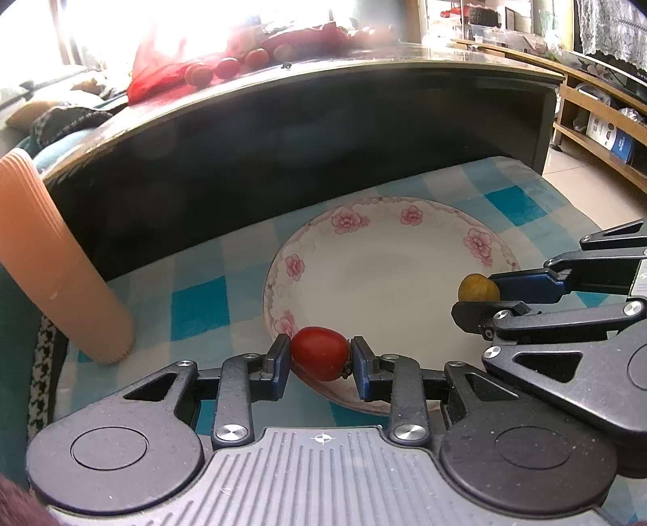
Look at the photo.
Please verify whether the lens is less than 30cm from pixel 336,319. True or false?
True.
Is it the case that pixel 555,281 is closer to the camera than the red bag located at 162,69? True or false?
True.
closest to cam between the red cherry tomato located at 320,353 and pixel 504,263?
red cherry tomato located at 320,353
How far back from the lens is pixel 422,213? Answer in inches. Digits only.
9.5
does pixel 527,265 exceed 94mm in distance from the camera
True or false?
True.
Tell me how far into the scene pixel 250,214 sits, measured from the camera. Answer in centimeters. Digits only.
28.6
